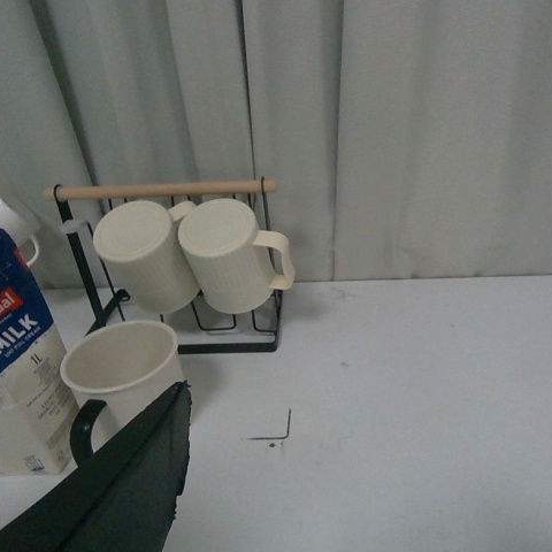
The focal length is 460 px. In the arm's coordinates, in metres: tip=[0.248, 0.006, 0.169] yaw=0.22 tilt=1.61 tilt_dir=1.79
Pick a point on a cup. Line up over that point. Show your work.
Cup: pixel (127, 368)
Going straight down, the gripper lands: below the picture
Offset right in the picture: about -0.203 m
Offset up in the picture: about 0.273 m
Picture right, in the arm's axes = (cos(yaw), sin(yaw)) = (cos(0.22), sin(0.22)) = (0.976, 0.218)
Picture up, in the arm's axes = (-sin(yaw), cos(yaw)) = (-0.218, 0.976)
Move = offset right * picture right + offset up * picture up = -0.203 * (0.976, 0.218) + 0.273 * (-0.218, 0.976) = (-0.258, 0.222) m
Goal = tip + move = (0.248, 0.006) + (-0.258, 0.222) = (-0.010, 0.228) m
Length of the move = sqrt((-0.258)^2 + 0.222^2) = 0.340 m
Lined up to begin with (within 0.02 m)? 0.340 >= 0.02, so no
